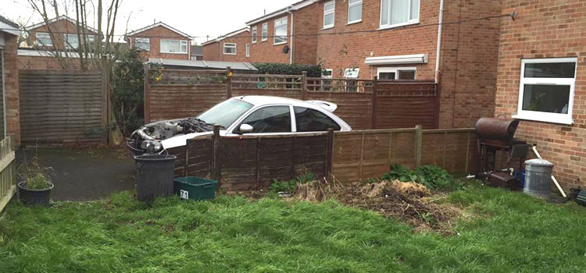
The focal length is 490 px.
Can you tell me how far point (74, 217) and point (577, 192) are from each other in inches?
309

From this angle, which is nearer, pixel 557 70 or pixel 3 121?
pixel 557 70

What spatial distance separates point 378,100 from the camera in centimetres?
1323

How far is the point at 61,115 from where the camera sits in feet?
40.0

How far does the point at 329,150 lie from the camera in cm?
863

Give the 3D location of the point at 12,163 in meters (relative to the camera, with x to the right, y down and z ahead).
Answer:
(-3.76, 0.36, 6.51)

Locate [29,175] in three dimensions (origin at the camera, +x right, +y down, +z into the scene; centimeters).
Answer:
(-355, 53, 654)

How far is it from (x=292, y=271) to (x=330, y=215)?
6.04 ft

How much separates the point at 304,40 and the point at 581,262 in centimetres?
2143

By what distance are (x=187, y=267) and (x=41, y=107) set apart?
9.42 meters

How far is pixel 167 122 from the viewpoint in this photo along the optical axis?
887cm

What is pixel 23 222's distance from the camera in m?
5.40

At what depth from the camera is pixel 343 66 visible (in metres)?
18.9

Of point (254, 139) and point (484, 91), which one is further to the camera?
point (484, 91)

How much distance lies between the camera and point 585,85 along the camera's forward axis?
8.38 metres

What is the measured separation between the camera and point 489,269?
5.02 metres

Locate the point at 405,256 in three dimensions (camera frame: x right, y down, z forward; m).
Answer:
(1.21, 1.29, 5.22)

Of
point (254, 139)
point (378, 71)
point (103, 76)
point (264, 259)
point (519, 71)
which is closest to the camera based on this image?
point (264, 259)

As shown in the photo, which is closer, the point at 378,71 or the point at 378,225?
the point at 378,225

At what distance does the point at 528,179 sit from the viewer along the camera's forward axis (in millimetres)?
8516

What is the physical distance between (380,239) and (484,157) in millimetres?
5200

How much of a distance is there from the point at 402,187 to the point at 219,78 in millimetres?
6382

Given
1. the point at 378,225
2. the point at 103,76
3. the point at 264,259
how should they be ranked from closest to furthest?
the point at 264,259 < the point at 378,225 < the point at 103,76
